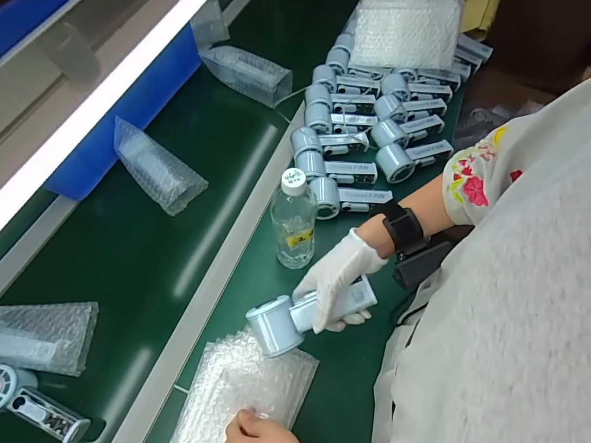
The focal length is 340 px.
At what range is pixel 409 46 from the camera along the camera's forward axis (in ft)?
2.390

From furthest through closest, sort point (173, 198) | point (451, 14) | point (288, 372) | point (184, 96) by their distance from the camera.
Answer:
point (184, 96), point (451, 14), point (173, 198), point (288, 372)

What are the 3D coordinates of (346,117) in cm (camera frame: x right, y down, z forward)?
(10.6, -21.7, 70.7)

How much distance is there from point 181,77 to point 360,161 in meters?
0.458

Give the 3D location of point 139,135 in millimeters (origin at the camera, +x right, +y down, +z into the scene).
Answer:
(-303, -168, 659)

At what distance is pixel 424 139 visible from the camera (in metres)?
0.695

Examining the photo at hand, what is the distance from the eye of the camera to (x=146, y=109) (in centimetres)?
76.8

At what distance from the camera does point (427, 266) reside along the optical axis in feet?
1.262

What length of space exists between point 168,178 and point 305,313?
1.260ft

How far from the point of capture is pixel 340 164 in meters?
0.646

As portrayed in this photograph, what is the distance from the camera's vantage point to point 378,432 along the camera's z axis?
415mm

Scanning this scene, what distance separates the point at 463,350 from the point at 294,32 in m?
1.502

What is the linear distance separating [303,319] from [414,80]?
60.9 centimetres

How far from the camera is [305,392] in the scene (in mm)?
483

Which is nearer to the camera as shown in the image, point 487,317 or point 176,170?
point 487,317

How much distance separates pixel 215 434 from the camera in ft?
1.391

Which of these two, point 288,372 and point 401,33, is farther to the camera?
point 401,33

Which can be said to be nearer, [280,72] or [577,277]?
[577,277]

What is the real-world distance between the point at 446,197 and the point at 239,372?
1.121 ft

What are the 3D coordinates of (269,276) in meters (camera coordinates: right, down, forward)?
(-0.047, 0.099, 0.614)

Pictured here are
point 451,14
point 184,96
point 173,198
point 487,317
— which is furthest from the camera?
point 184,96

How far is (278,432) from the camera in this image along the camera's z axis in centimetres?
37.3

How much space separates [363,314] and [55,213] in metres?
0.599
